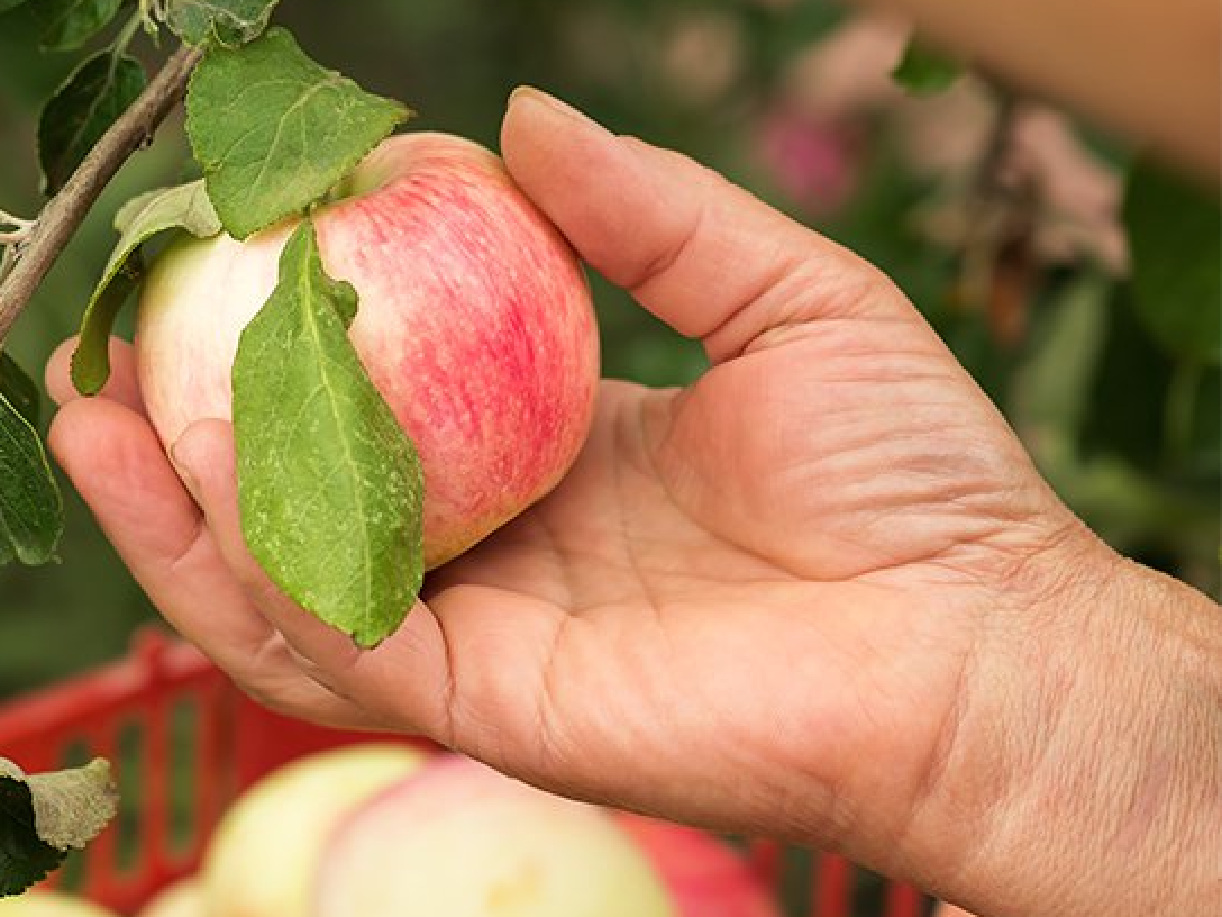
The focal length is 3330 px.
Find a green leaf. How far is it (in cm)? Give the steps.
Pixel: (324, 459)
Edges: (288, 239), (365, 643)
Size in the image = √((365 − 288)² + (643 − 239)²) = 411 px
Actual size ≈ 6.3 cm
Depth = focal length × actual size ÷ size in the image = 3330 × 6.3 ÷ 411 = 51.0 cm
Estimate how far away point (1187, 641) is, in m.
0.599
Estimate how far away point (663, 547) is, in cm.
63.7
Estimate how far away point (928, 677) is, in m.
0.580
